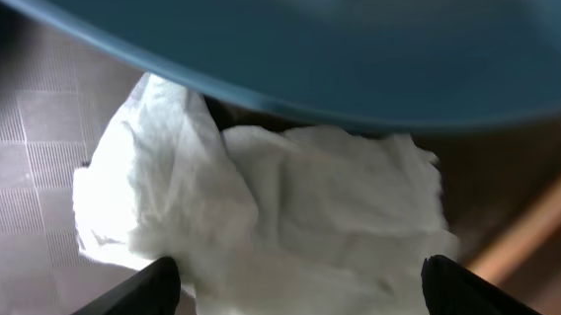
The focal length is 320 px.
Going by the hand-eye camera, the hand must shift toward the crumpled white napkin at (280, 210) up.
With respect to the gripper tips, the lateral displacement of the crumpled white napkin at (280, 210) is 5 millimeters to the left.
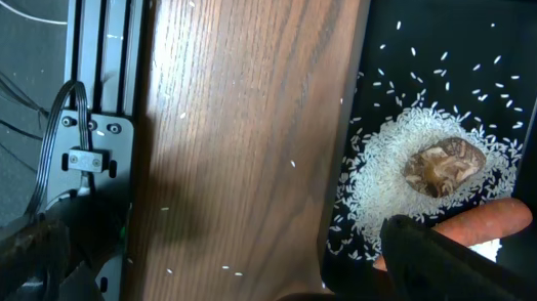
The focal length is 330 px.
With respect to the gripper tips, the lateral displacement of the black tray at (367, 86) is 121 millimeters to the right.
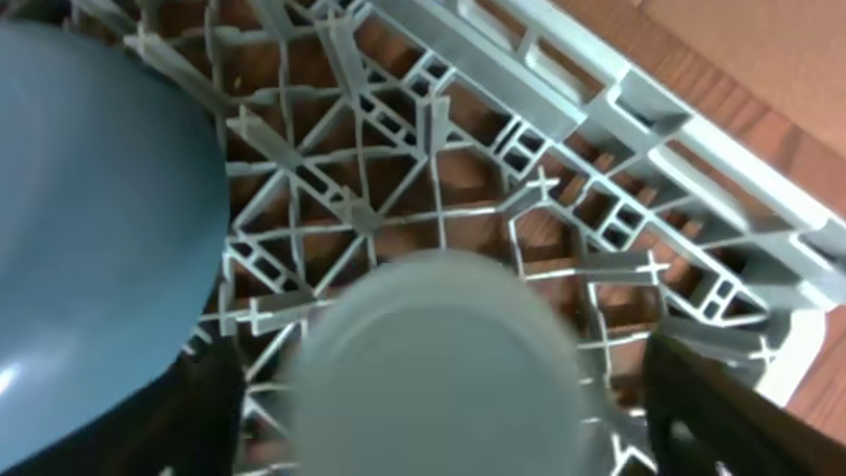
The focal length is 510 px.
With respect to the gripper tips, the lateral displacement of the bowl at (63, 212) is 125 millimeters to the left.
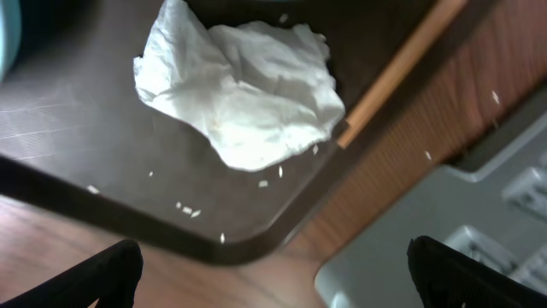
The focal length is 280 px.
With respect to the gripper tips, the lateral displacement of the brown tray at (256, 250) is 14 millimeters to the left.
